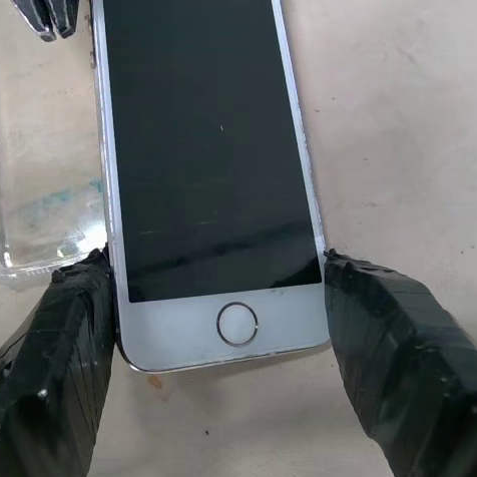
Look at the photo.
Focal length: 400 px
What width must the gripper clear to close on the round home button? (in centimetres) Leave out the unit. 1.0
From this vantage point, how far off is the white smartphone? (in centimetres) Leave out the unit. 10.0
